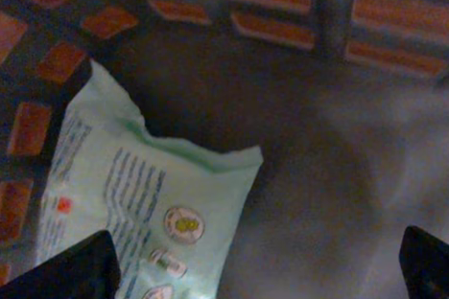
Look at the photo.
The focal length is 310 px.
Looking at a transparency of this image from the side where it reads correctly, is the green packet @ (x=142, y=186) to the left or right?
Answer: Left
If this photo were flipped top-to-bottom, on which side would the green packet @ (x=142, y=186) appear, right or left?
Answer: Left
